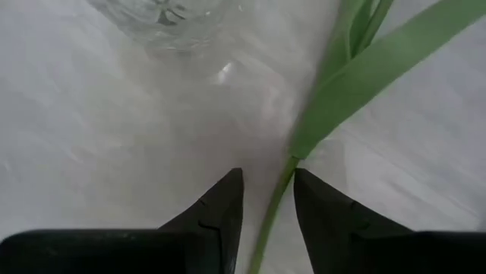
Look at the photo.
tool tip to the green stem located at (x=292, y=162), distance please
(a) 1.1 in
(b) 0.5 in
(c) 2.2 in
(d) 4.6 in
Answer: b
